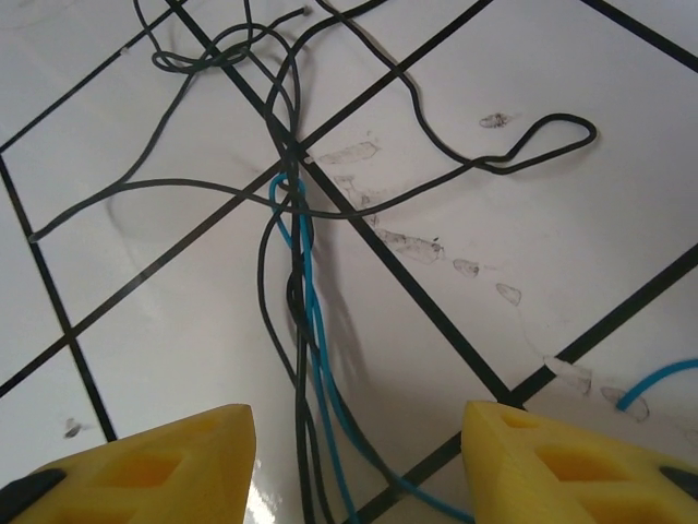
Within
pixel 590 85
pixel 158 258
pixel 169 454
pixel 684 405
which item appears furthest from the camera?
pixel 158 258

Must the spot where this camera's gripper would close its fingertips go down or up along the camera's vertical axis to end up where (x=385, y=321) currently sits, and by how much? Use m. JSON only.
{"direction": "up", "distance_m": 0.019}

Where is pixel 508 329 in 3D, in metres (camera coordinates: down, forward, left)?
(0.016, 0.111, -0.041)

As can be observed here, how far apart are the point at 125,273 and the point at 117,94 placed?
8.0 cm

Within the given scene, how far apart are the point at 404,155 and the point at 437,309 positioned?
1.94 inches

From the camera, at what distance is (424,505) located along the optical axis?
10.4cm

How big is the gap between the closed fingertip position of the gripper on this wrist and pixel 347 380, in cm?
2.5

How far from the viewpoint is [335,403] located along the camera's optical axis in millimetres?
115

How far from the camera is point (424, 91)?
138 millimetres

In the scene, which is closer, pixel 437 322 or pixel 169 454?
pixel 169 454

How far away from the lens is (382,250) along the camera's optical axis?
12.6 centimetres

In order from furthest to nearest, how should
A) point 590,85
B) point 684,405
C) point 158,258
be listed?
point 158,258 > point 590,85 > point 684,405

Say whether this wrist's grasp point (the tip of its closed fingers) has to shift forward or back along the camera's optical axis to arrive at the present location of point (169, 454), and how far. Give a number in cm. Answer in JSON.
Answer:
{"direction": "back", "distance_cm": 2.3}

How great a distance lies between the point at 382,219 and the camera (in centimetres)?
12.9

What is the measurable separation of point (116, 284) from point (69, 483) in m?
0.10

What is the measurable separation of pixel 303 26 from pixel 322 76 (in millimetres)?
26

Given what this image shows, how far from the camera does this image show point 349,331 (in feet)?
0.40

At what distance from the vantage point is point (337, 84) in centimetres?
14.8

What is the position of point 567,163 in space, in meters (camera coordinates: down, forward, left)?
(-0.029, 0.119, -0.061)

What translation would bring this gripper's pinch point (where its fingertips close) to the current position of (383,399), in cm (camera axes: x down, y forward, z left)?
(0.1, 2.1, -0.7)

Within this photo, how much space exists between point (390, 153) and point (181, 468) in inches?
4.08

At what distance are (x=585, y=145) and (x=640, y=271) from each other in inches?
1.49

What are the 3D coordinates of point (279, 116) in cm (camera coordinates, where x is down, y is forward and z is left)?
(-5.2, 15.0, 2.4)

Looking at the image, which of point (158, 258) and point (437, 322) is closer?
point (437, 322)

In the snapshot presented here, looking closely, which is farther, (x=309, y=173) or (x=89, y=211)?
(x=89, y=211)

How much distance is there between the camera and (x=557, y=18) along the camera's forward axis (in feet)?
0.44

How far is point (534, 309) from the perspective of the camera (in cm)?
11.1
